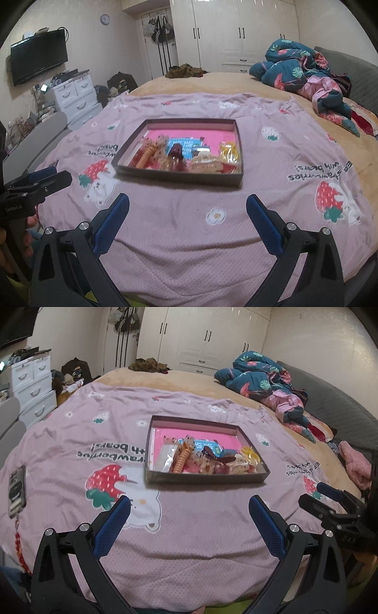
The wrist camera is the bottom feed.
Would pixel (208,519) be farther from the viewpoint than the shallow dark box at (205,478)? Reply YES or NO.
NO

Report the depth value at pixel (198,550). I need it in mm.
I'd estimate 194 mm.

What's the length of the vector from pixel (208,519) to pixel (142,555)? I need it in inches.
About 5.1 in.

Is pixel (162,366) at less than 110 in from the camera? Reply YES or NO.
YES

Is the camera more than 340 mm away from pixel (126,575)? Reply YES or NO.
NO

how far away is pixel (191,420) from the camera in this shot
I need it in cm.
The camera is 45.5 cm from pixel (191,420).

